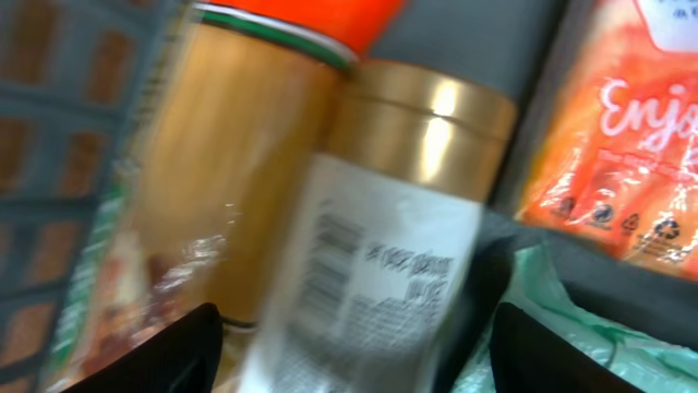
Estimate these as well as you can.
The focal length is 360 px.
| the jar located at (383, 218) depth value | 3 inches |
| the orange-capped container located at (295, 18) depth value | 4 inches |
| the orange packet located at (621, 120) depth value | 3 inches |
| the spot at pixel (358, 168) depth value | 3 inches |
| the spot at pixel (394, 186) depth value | 3 inches |
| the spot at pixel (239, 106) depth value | 4 inches |
